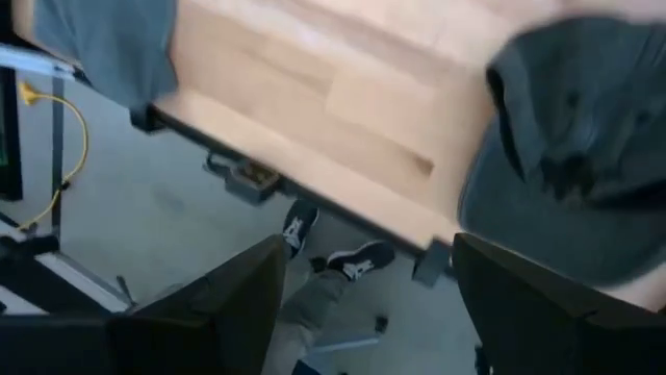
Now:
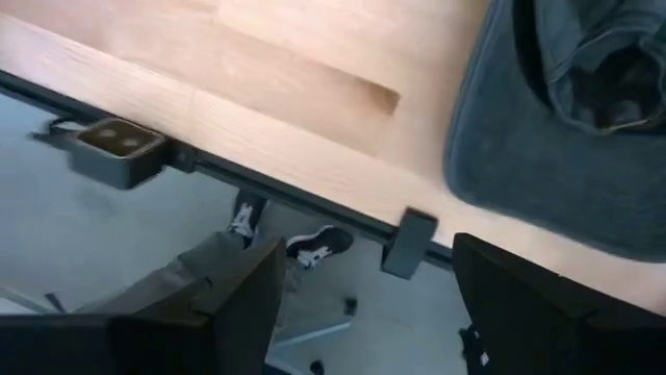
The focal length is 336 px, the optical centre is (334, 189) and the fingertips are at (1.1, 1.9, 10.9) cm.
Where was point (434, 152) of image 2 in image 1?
[453, 205]
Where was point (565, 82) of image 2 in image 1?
[537, 171]
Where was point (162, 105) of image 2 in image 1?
[279, 154]
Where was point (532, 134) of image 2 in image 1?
[517, 199]
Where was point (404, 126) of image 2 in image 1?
[435, 186]
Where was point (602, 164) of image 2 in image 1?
[567, 224]
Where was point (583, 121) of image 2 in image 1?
[547, 194]
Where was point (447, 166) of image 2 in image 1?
[461, 214]
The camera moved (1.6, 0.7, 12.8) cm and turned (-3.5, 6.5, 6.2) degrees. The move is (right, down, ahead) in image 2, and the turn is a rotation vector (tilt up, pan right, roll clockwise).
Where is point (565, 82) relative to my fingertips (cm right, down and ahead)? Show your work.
Match in image 1: (537, 171)
Lens distortion: small
Corrected for the turn = (537, 171) rotated by (3.5, -6.5, -6.2) degrees = (485, 133)
Parallax in x = 485 - 565 = -80 px
Pixels from centre = 485 - 334 = 151 px
Depth = (focal length * move right - pixels from centre * move ahead) / parallax = (336 * 1.6 - 151 * 12.8) / (-80) = (537.6 - 1932.8) / (-80) = -1395.2 / (-80) = 17.4 cm
Right of the camera: about 12.2 cm
Down from the camera: about -5.6 cm
Offset = (right, down, depth) - fingertips = (12.2, -5.6, 17.4) - (1.1, 1.9, 10.9) = (11.1, -7.5, 6.5) cm
Is that point where the fingertips would close? no
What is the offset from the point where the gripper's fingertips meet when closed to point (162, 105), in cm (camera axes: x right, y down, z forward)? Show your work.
Match in image 1: (279, 154)
Lens distortion: small
Corrected for the turn = (279, 154) rotated by (3.5, -6.5, -6.2) degrees = (234, 140)
Parallax in x = 234 - 162 = 72 px
Pixels from centre = 234 - 334 = -100 px
Depth = (focal length * move right - pixels from centre * move ahead) / parallax = (336 * 1.6 - (-100) * 12.8) / 72 = (537.6 - (-1280)) / 72 = 1817.6 / 72 = 25.2 cm
Right of the camera = (x - centre x) * depth / focal length = (162 - 334) * 25.2 / 336 = -12.9 cm
Down from the camera = (y - centre y) * depth / focal length = (105 - 189) * 25.2 / 336 = -6.3 cm
Offset = (right, down, depth) - fingertips = (-12.9, -6.3, 25.2) - (1.1, 1.9, 10.9) = (-14.0, -8.2, 14.3) cm
Is that point where the fingertips would close? no
